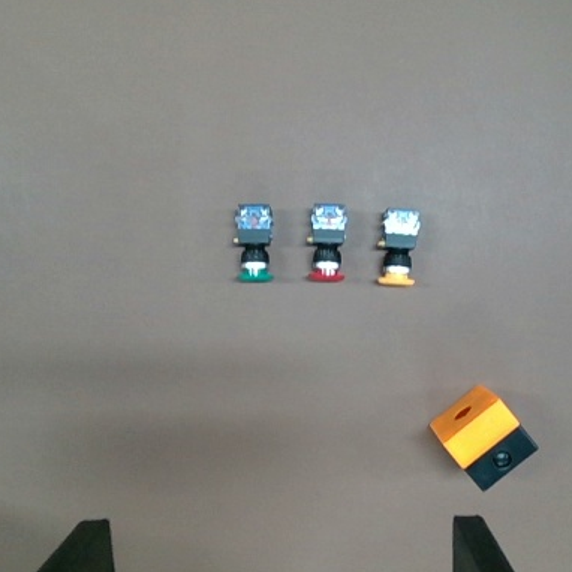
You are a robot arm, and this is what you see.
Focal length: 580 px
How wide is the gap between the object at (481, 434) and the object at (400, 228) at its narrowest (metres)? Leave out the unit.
0.13

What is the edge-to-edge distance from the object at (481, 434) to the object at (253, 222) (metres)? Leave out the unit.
0.22

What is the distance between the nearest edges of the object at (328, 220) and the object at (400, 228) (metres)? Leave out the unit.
0.04

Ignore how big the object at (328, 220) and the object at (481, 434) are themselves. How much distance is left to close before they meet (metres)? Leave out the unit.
0.18

